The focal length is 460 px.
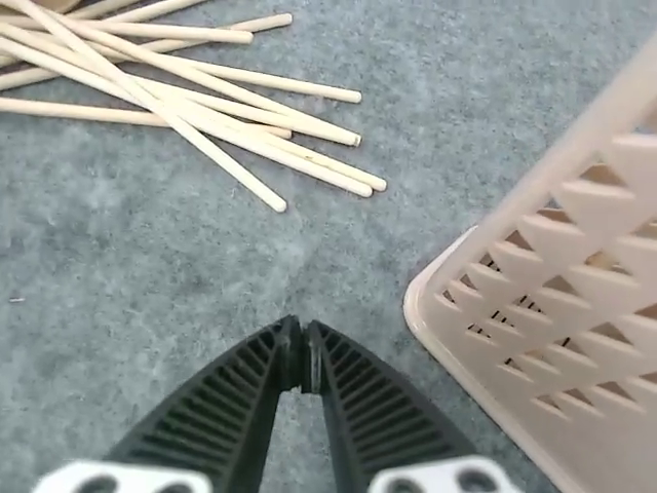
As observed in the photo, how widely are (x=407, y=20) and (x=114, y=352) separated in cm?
22.5

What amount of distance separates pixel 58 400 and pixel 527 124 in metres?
0.24

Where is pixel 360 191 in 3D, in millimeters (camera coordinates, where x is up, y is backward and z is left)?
(24, -211, -17)

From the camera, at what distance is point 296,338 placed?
0.410 ft

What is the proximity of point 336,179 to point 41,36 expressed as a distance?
15.4cm

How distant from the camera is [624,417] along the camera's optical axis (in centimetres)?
13.2

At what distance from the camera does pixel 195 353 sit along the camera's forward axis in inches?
6.82

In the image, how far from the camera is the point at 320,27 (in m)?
0.25

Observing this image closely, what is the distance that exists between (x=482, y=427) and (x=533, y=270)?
83 millimetres

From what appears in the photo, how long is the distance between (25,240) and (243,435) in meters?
0.14

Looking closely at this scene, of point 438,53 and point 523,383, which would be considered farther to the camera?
point 438,53

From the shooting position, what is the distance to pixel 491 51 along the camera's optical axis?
0.862 ft

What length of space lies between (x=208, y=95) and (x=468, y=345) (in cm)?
16.0

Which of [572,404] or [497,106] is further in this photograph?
[497,106]

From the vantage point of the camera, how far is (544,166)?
0.11 metres

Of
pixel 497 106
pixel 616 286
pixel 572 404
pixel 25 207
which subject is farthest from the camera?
pixel 497 106

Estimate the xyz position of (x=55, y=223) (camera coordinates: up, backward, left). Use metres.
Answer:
(0.008, -0.186, 0.106)

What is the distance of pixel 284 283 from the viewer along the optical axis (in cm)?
18.9

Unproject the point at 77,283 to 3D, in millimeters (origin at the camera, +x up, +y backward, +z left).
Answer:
(-15, -177, 93)

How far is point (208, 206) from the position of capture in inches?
7.78

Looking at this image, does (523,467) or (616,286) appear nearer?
(616,286)

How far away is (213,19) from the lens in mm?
242

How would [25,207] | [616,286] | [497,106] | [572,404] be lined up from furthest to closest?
1. [497,106]
2. [25,207]
3. [572,404]
4. [616,286]
